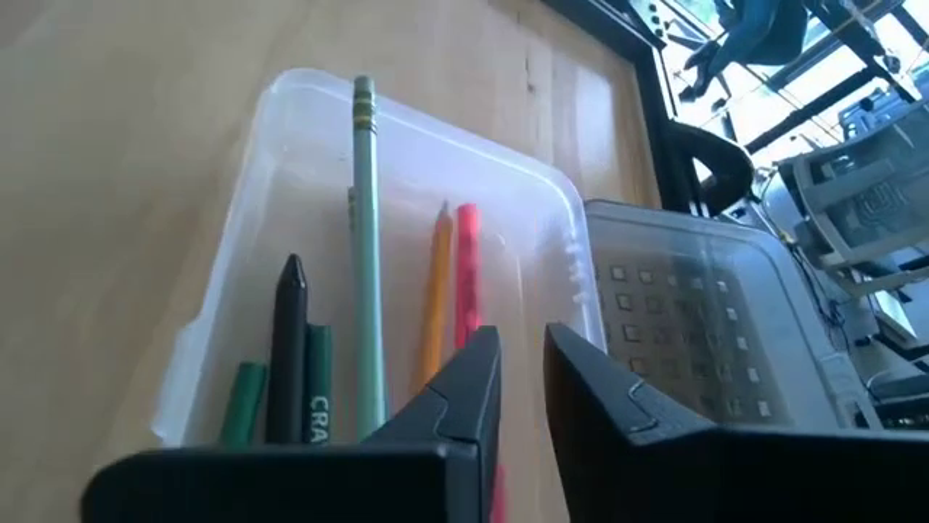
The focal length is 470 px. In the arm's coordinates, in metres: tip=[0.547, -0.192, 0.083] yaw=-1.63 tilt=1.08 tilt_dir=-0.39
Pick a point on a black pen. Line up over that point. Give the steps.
Black pen: at (288, 339)
Going straight down, the gripper lands at: (391, 425)
Gap right in the picture ≈ -0.041 m
Gap up in the picture ≈ 0.017 m
Picture right, in the arm's axes = (cos(yaw), sin(yaw)) = (cos(-1.63), sin(-1.63)) = (-0.059, -0.998)
Picture up, in the arm's axes = (-sin(yaw), cos(yaw)) = (0.998, -0.059)
Move = gap right * picture right + gap up * picture up = -0.041 * (-0.059, -0.998) + 0.017 * (0.998, -0.059) = (0.019, 0.040) m
New position = tip + move = (0.547, -0.192) + (0.019, 0.040) = (0.566, -0.152) m
Distance to move = sqrt(0.019^2 + 0.040^2) = 0.044 m
Lined up to begin with (within 0.02 m)? 0.044 >= 0.02, so no
